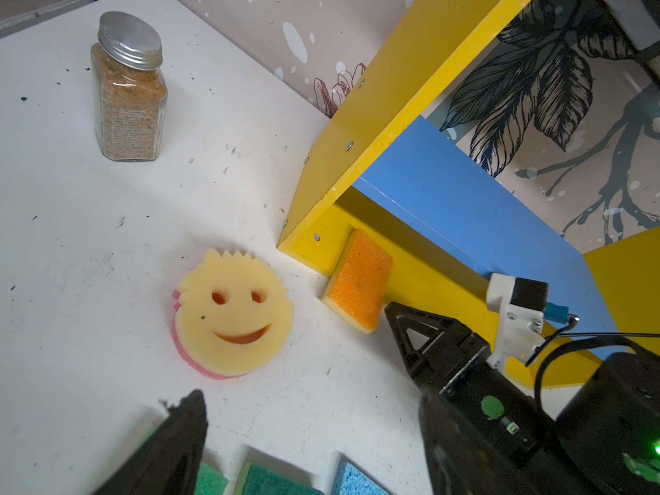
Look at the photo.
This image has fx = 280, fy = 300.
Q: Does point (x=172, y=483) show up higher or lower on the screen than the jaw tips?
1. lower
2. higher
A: 1. lower
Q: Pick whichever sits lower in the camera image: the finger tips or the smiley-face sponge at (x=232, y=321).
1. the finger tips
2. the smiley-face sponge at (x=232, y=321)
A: 1. the finger tips
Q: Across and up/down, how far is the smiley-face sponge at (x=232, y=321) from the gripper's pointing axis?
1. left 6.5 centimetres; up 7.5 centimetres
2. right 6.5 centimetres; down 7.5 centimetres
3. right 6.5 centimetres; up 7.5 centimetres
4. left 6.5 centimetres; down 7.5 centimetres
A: 4. left 6.5 centimetres; down 7.5 centimetres
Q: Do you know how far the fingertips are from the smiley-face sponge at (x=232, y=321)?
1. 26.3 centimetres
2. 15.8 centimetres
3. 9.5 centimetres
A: 2. 15.8 centimetres
